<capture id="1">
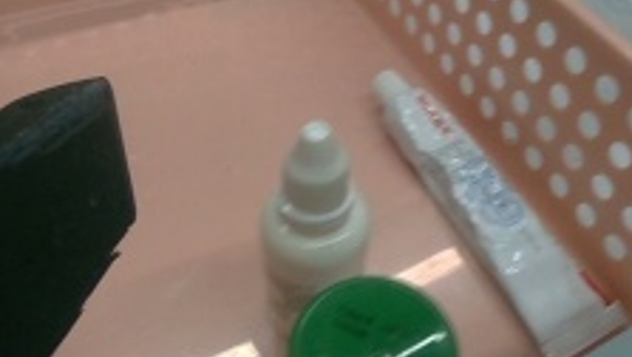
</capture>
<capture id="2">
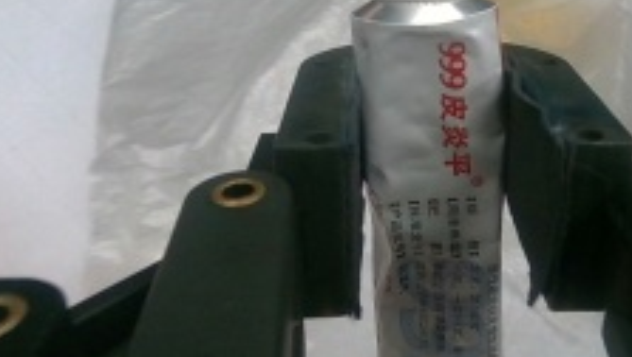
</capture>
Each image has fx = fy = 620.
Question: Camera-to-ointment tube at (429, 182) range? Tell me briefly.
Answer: The camera is 3.8 inches from the ointment tube at (429, 182).

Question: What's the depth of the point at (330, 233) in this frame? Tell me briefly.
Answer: Its depth is about 3.2 inches.

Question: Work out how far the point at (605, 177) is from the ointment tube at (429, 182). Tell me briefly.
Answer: Straight line: 1.2 inches.

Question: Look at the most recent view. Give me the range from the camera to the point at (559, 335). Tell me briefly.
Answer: Roughly 9.4 inches.

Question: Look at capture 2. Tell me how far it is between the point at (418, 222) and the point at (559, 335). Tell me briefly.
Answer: They're about 6.7 inches apart.

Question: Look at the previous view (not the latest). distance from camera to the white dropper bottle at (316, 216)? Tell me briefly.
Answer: I'd estimate 6.2 inches.

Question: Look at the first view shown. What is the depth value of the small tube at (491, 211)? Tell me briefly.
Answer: 8.5 inches.

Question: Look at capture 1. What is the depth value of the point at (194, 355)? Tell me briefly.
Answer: 7.9 inches.

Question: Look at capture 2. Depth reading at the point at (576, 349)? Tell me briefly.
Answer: 9.3 inches from the camera.

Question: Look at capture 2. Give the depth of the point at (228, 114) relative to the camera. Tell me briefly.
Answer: Around 12.1 inches.

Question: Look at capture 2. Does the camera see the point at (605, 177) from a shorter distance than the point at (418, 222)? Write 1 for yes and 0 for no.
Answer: 1

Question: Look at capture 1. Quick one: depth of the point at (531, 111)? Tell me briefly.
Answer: It's 8.5 inches away.

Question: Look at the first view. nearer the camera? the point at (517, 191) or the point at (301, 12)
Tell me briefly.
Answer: The point at (517, 191).

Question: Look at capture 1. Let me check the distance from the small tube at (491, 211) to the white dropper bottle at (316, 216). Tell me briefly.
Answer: Best guess: 3.4 inches.

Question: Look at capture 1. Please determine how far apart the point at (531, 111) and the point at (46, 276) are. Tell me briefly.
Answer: I get 7.2 inches.

